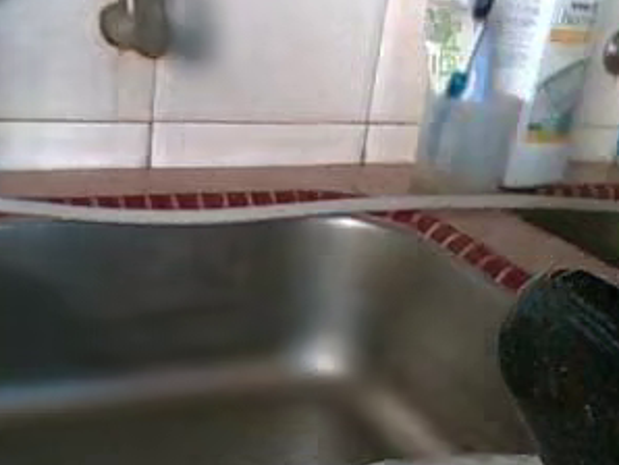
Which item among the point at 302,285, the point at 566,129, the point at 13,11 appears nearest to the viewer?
the point at 13,11

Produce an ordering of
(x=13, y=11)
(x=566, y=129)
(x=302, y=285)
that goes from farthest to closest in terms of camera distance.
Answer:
(x=566, y=129) → (x=302, y=285) → (x=13, y=11)

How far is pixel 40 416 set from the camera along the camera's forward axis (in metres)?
0.554

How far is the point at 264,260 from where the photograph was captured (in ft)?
2.012

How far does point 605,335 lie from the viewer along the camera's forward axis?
0.089 metres

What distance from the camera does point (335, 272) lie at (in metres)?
0.628

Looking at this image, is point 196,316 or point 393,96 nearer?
point 196,316

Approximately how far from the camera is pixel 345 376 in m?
0.640

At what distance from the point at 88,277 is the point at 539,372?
19.30 inches

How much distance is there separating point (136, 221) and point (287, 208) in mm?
112

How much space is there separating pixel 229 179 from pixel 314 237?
83mm

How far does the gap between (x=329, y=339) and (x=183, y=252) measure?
0.137m

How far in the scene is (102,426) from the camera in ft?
1.845

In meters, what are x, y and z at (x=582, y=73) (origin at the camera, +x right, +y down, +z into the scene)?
(0.216, -0.127, 0.712)

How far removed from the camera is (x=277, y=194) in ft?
2.055

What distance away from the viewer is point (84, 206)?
21.61 inches

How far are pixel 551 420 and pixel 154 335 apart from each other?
52.2 cm

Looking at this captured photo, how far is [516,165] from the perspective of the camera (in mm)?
708

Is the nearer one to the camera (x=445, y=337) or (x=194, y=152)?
(x=445, y=337)

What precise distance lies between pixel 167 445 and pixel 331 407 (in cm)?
13.1

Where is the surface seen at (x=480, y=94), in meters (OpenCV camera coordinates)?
(0.122, -0.101, 0.638)

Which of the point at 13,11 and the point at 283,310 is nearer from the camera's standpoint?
the point at 13,11

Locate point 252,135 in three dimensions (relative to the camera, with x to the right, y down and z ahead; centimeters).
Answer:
(-4.8, -7.8, 67.7)
